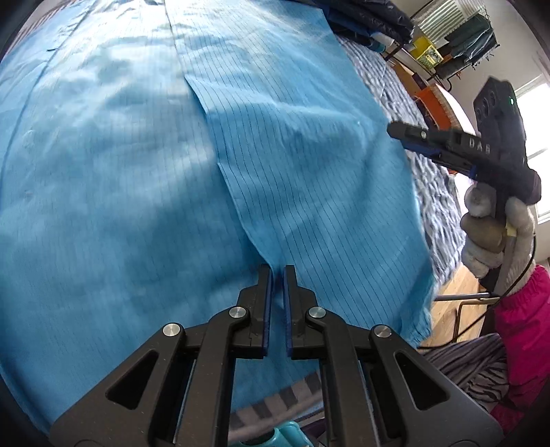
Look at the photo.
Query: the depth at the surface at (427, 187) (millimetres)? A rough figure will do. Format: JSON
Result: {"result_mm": 258}
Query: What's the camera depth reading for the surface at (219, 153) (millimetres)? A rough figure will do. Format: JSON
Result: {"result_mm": 131}
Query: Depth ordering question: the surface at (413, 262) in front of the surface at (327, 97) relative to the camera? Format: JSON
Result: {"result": true}
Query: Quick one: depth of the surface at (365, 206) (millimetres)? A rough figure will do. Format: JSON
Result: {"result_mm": 169}
